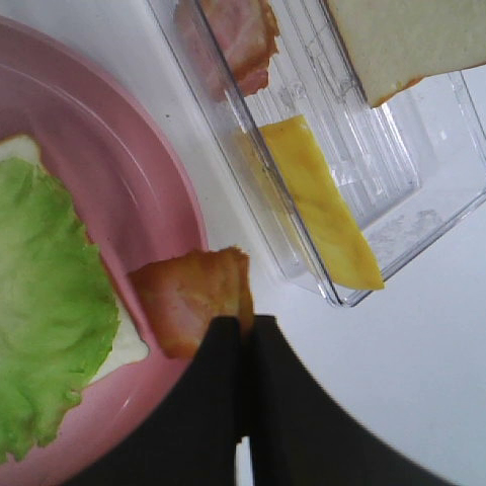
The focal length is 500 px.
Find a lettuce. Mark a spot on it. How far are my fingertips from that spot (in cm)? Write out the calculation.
Where the fingertips would meet: pixel (239, 352), depth ≈ 12.1 cm
Lettuce: pixel (10, 315), depth ≈ 19.3 cm
Forward = object depth - fingertip depth = 19.3 - 12.1 = 7.2 cm
Right of the fingertips ≈ -8.8 cm
Down from the fingertips ≈ 0.5 cm
Distance = sqrt(forward^2 + right^2 + down^2) = sqrt(7.2^2 + (-8.8)^2 + 0.5^2) = 11.4 cm
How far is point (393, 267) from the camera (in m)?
0.251
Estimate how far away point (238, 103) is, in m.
0.216
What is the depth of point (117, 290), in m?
0.220
